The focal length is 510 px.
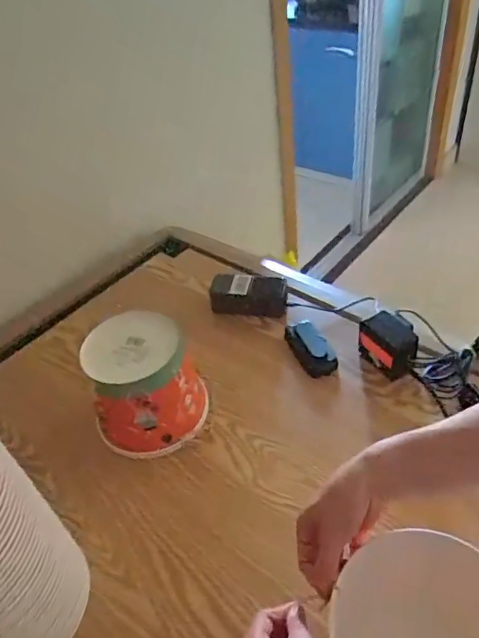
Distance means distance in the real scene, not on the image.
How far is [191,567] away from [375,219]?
2.399 meters

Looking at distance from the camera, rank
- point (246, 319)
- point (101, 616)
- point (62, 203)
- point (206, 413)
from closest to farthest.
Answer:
point (101, 616), point (206, 413), point (246, 319), point (62, 203)

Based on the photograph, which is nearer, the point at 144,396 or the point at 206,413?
the point at 144,396

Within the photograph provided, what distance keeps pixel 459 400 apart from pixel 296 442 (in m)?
0.235

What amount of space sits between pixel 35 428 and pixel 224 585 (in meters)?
0.380

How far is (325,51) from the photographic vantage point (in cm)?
231.2

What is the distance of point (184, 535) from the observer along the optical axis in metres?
0.622

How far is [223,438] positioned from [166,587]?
203 millimetres

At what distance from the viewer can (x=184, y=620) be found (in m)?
0.552

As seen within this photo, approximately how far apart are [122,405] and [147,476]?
4.37 inches

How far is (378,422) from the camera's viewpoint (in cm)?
71.9

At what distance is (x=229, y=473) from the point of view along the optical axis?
677 mm

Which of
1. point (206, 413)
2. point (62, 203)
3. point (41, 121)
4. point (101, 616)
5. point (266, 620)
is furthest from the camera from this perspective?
point (62, 203)

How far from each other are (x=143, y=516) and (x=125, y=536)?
3.2cm

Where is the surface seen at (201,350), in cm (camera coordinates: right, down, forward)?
(-6.2, 5.1, 83.6)

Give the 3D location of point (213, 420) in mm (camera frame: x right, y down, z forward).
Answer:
(-37, 146, 736)

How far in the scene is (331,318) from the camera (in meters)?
0.856

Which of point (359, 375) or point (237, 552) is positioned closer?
point (237, 552)

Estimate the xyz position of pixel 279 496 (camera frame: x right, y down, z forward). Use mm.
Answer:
(50, 222, 643)

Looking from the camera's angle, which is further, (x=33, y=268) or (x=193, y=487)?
(x=33, y=268)

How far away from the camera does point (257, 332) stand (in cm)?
86.7

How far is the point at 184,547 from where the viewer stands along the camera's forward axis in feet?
2.006

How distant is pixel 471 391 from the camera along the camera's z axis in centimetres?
71.8
